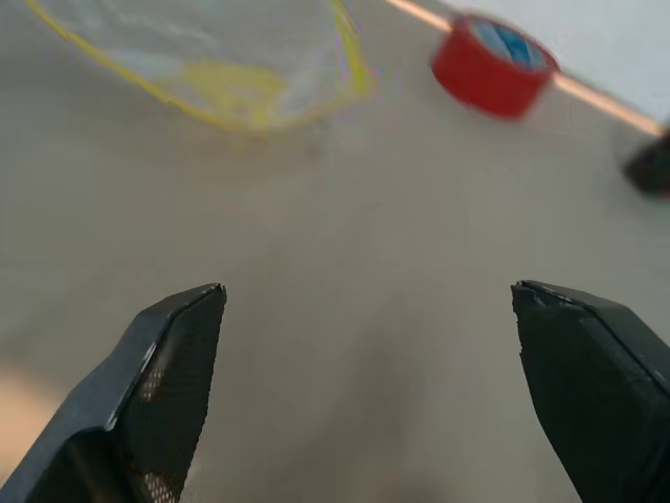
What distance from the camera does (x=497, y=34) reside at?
40.3 cm

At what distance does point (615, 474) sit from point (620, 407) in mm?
11

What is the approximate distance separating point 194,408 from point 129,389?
2.0 centimetres

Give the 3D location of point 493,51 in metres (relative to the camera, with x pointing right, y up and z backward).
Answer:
(0.148, 0.181, -0.369)

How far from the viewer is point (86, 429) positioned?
0.054 meters

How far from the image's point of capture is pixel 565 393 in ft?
0.248

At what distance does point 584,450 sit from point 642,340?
22mm

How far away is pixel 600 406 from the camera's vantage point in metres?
0.066

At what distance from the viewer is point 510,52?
0.387 meters

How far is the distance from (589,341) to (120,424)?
75 mm

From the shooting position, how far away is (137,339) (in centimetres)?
6.8

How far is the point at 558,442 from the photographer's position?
0.077 metres

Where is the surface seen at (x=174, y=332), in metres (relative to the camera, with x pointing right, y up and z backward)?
(-0.027, -0.014, -0.071)

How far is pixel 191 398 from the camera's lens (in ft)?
0.247

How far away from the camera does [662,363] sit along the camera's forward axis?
6.1 centimetres

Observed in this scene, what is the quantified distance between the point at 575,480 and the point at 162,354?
7.5cm

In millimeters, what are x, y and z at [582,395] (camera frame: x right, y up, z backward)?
(44, -25, -71)
